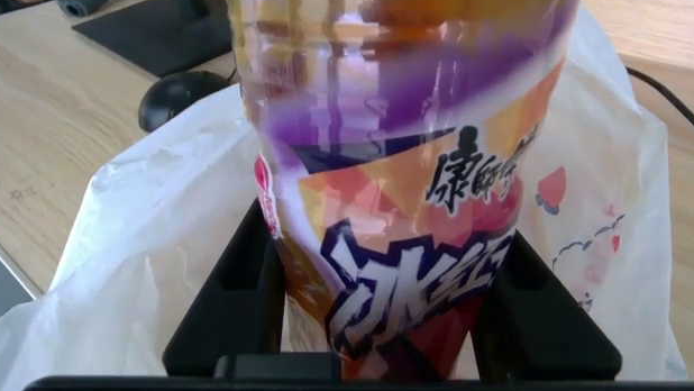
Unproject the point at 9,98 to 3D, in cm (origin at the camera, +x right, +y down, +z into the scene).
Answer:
(-31.0, -9.0, 33.2)

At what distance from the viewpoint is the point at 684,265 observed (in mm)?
221

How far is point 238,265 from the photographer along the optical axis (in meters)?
0.09

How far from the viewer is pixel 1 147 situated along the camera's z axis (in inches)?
11.27

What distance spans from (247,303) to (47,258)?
0.21 m

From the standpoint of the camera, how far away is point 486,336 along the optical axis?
3.35 inches

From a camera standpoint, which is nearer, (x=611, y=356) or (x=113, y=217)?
(x=611, y=356)

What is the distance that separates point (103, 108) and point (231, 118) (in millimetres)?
218

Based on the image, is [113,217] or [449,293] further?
[113,217]

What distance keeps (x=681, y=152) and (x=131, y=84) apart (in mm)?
475

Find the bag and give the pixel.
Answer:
[153, 217]

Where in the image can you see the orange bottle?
(401, 173)

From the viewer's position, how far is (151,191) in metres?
0.15

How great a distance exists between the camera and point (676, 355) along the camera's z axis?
0.563ft

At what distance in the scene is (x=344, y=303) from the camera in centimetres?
7.9

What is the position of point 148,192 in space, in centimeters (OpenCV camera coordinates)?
(-8.2, -0.1, 15.2)

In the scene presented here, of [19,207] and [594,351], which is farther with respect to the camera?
[19,207]

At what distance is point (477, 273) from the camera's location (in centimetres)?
7.8
